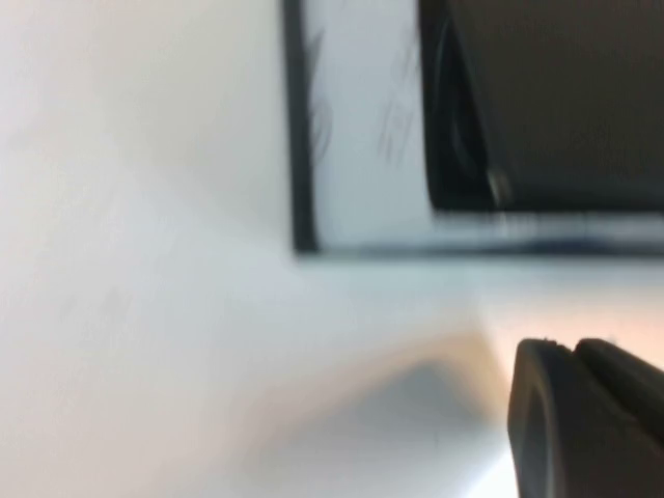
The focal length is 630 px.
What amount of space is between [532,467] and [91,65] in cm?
9.3

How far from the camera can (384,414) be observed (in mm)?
115

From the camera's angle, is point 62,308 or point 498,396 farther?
point 498,396

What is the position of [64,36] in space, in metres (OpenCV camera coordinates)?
(-0.040, -0.034, 0.095)

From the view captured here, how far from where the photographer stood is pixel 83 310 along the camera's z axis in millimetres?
93

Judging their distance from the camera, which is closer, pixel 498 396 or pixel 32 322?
pixel 32 322

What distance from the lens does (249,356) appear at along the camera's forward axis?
0.104 metres

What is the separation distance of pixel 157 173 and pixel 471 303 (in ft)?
0.214

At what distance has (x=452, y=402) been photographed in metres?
0.122

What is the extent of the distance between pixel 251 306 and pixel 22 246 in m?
0.035

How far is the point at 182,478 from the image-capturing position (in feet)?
0.319

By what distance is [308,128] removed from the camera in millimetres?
112

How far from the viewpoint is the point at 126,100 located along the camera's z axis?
99 mm

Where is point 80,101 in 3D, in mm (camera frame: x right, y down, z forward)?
(-37, -24, 96)

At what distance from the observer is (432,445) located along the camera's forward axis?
0.389ft

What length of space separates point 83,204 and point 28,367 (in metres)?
0.025

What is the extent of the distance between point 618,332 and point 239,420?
0.092m

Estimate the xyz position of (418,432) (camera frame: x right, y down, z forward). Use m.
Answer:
(0.017, 0.031, 0.117)

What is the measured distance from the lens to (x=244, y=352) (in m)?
0.104

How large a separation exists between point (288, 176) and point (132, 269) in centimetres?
3.1
